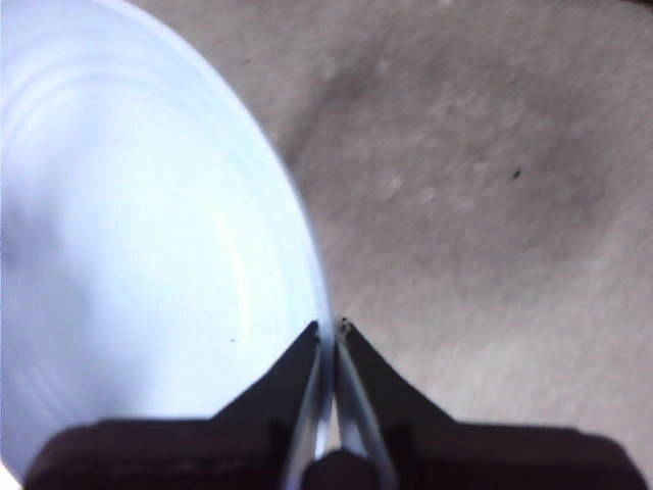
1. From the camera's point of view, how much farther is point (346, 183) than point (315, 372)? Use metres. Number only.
0.224
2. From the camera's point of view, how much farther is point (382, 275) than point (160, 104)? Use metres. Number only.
0.147
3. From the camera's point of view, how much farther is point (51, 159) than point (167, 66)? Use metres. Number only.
0.025
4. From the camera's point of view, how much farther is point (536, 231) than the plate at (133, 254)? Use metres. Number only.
0.092
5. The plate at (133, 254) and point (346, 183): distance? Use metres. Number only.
0.171
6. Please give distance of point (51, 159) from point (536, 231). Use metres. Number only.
0.257
